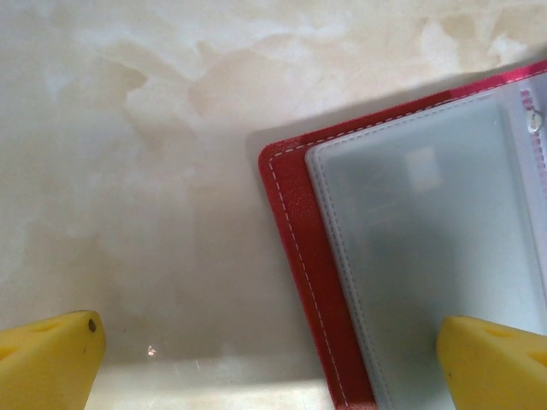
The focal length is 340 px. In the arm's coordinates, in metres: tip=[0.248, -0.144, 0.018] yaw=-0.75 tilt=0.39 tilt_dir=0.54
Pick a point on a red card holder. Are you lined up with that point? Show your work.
Red card holder: at (282, 164)
Spot straight below the gripper: (267, 319)
Gap right in the picture ≈ 0.004 m
Gap up in the picture ≈ 0.047 m
Picture right, in the arm's axes = (cos(yaw), sin(yaw)) = (cos(-0.75), sin(-0.75)) = (0.732, -0.682)
Picture up, in the arm's axes = (-sin(yaw), cos(yaw)) = (0.682, 0.732)
Move = gap right × picture right + gap up × picture up = 0.004 × (0.732, -0.682) + 0.047 × (0.682, 0.732) = (0.035, 0.032) m
Target = tip + move = (0.248, -0.144) + (0.035, 0.032) = (0.283, -0.112) m
Length of the move = √(0.035² + 0.032²) = 0.047 m
Lined up (within 0.02 m)? 0.047 ≥ 0.02, so no
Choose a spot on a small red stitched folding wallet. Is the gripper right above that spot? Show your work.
Small red stitched folding wallet: at (408, 207)
Spot straight below the gripper: (267, 319)
Gap right in the picture ≈ 0.041 m
Gap up in the picture ≈ 0.034 m
Picture right, in the arm's axes = (cos(yaw), sin(yaw)) = (cos(-0.75), sin(-0.75)) = (0.732, -0.682)
Picture up, in the arm's axes = (-sin(yaw), cos(yaw)) = (0.682, 0.732)
Move = gap right × picture right + gap up × picture up = 0.041 × (0.732, -0.682) + 0.034 × (0.682, 0.732) = (0.053, -0.003) m
Target = tip + move = (0.248, -0.144) + (0.053, -0.003) = (0.301, -0.147) m
Length of the move = √(0.053² + (-0.003)²) = 0.053 m
Lined up (within 0.02 m)? 0.053 ≥ 0.02, so no
